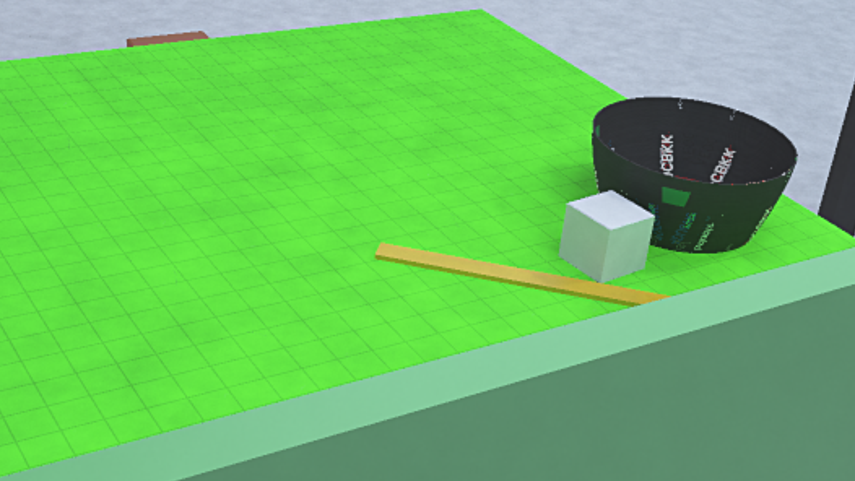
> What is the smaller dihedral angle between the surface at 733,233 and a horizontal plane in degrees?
About 72°.
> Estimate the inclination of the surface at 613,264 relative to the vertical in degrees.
About 0°.
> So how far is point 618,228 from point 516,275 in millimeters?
About 100 millimetres.
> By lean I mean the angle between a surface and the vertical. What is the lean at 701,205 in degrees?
About 12°.
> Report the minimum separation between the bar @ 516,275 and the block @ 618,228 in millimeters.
About 5 millimetres.
